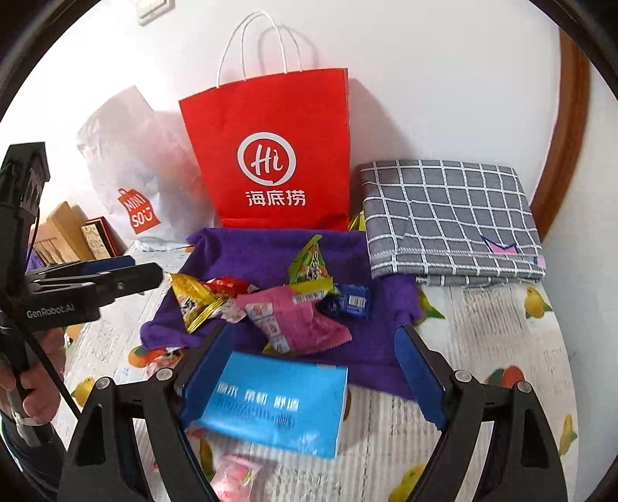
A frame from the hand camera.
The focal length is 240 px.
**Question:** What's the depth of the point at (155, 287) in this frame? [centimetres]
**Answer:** 14.4 centimetres.

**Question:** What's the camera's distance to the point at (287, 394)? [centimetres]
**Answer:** 18.7 centimetres.

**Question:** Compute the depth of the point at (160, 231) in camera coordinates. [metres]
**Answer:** 0.378 metres.

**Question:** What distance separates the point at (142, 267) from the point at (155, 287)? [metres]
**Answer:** 0.018 metres.

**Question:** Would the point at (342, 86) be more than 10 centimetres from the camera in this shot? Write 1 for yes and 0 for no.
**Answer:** 1

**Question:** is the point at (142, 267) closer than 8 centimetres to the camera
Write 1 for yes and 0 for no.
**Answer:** 0

